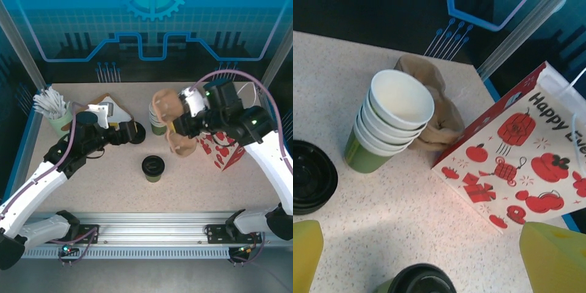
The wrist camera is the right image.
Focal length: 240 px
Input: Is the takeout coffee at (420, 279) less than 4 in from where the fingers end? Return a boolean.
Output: False
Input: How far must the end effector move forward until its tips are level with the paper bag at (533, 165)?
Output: 0.267 m
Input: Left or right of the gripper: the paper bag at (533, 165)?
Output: Right
